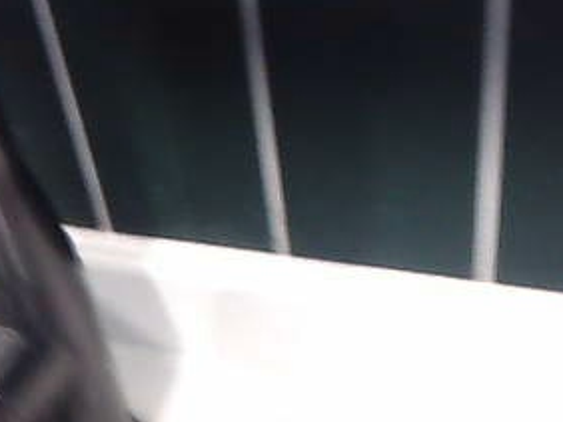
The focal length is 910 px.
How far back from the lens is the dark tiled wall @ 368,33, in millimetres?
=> 292mm.
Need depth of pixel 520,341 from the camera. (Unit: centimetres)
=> 32.6cm.
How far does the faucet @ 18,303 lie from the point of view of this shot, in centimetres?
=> 28.6cm.
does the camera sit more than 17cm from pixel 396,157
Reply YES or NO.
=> YES.
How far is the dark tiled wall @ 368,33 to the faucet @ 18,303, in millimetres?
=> 139mm.
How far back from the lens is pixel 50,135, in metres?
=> 0.352m.
